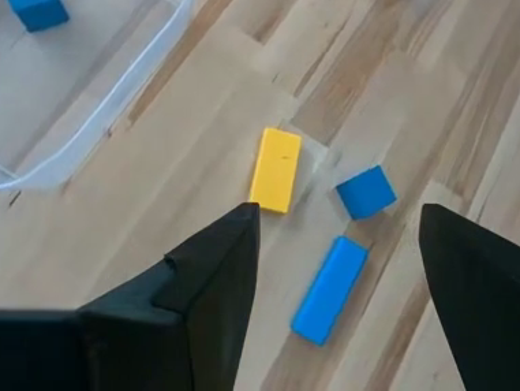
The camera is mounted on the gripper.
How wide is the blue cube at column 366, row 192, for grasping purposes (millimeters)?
I'd put it at 40 millimeters.
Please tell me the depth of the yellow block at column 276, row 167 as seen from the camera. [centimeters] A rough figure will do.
I'd estimate 33 centimeters.
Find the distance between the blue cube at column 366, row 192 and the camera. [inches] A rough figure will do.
Around 13 inches.
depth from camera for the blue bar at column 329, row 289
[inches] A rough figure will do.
I'd say 13 inches.
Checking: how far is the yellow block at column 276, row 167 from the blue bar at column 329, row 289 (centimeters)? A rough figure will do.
Around 10 centimeters, point to point.
